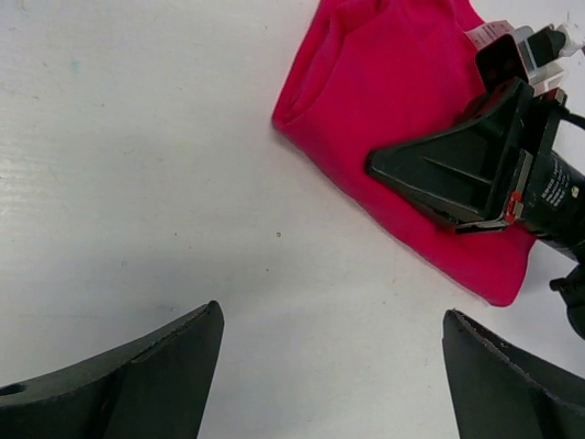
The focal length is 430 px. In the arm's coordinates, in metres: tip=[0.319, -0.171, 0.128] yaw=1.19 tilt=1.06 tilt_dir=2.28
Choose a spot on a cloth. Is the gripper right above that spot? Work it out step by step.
Cloth: at (383, 76)
Spot straight below the gripper: (207, 296)
Gap right in the image ≈ 0.096 m
Gap up in the image ≈ 0.137 m
Image right, in the arm's axes = (cos(yaw), sin(yaw)) = (cos(1.19), sin(1.19)) = (0.372, 0.928)
Image up, in the arm's axes = (-sin(yaw), cos(yaw)) = (-0.928, 0.372)
Move = gap right × image right + gap up × image up = 0.096 × (0.372, 0.928) + 0.137 × (-0.928, 0.372) = (-0.091, 0.140) m
Goal = tip + move = (0.319, -0.171) + (-0.091, 0.140) = (0.228, -0.031) m
Distance to move = √((-0.091)² + 0.140²) = 0.167 m
Lined up (within 0.02 m)? 0.167 ≥ 0.02, so no
